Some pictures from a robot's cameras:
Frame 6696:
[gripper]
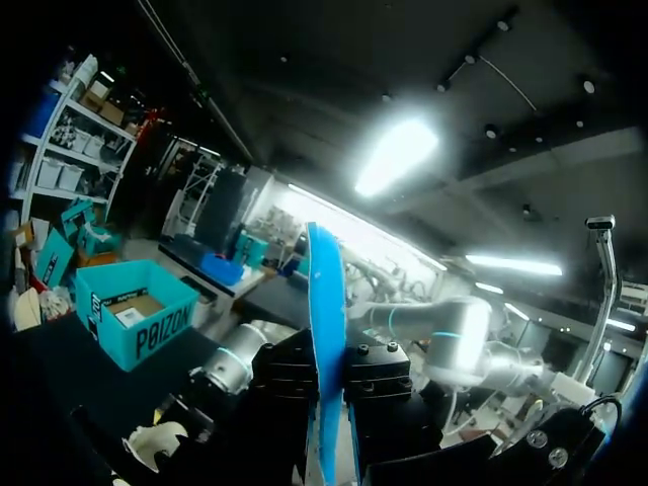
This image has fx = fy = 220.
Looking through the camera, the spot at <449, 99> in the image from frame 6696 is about 1.51 m away.
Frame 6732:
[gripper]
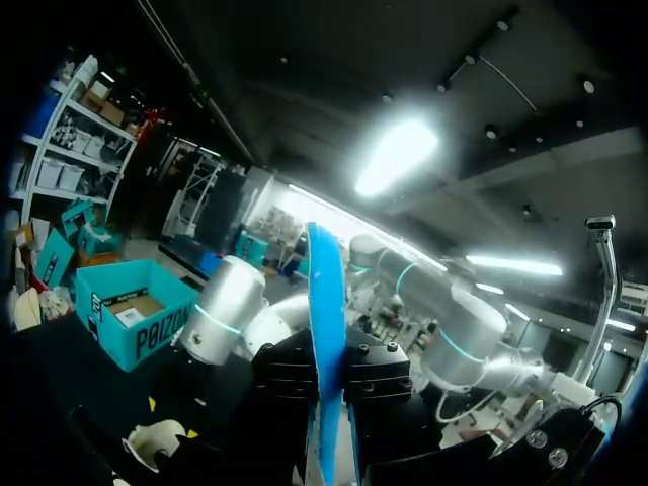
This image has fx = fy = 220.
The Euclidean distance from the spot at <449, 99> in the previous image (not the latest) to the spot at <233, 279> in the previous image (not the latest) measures 2.59 m.
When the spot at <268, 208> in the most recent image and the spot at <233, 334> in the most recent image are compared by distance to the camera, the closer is the spot at <233, 334> in the most recent image.
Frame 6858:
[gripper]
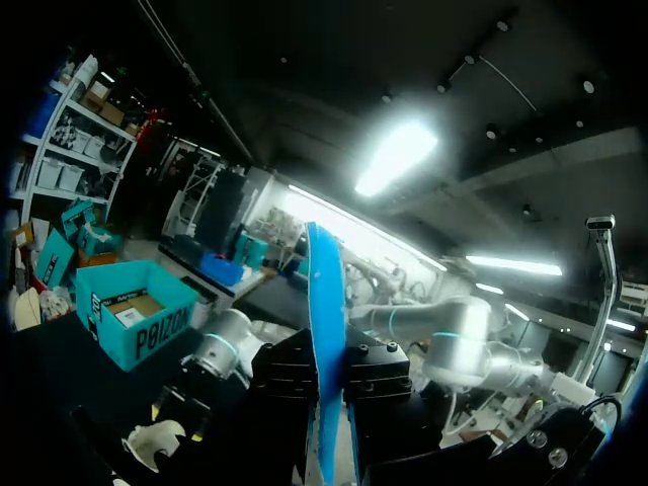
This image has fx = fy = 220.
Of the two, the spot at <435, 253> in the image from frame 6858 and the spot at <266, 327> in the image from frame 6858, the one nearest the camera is the spot at <266, 327> in the image from frame 6858.
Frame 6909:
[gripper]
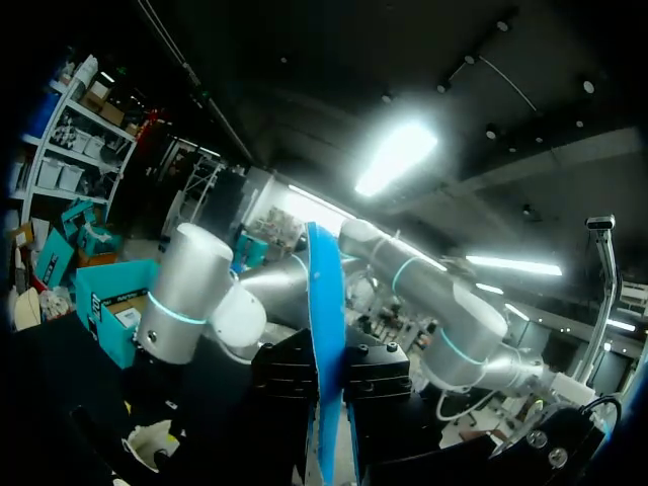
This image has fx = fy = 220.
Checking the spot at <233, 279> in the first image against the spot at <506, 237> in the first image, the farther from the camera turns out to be the spot at <506, 237> in the first image.
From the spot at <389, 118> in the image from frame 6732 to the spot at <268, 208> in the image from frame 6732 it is 4.04 m.
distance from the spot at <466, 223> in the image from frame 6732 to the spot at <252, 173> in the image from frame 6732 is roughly 5.41 m
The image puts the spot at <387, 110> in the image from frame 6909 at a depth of 2.15 m.
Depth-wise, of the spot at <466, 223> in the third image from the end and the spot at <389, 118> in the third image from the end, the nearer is the spot at <389, 118> in the third image from the end.
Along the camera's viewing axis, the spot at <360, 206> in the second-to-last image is 5.19 m out.
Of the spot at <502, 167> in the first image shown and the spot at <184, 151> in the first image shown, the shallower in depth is the spot at <502, 167> in the first image shown.
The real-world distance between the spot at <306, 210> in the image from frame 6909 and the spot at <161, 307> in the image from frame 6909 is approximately 5.38 m.
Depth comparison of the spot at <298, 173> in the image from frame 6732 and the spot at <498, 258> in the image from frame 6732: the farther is the spot at <298, 173> in the image from frame 6732.
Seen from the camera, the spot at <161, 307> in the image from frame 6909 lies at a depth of 0.20 m.
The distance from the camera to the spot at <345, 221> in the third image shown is 5.33 m.
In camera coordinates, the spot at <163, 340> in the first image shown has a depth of 0.49 m.
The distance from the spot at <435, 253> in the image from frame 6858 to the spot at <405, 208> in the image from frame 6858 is 1.83 m.
